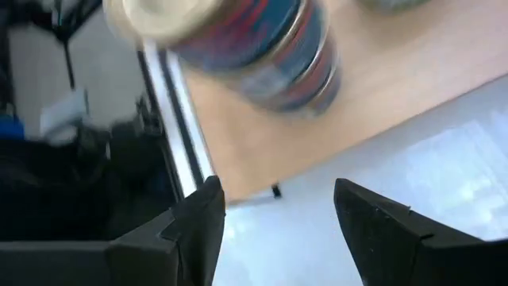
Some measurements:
The gripper must shift which way to line up with the red-and-blue-labelled tin near x=249, y=27, left or right? Tell me briefly.
That's left.
Robot, how far up or down in your own frame do you need to shift to line up with the red-and-blue-labelled tin near x=249, y=27? Tell me briefly.
Move 6.4 centimeters up.
Relative to my fingertips, how far to the side is the tin can near x=265, y=78? Tell me briefly.
About 0.6 centimeters to the left, I think.
Tell me whether the jaws would still fall short of the tin can near x=265, y=78 once pushed 2 centimeters along their axis.
yes
how far up or down should you move the gripper, in its own frame, to line up on the tin can near x=265, y=78? Tell me briefly.
4.0 centimeters up.
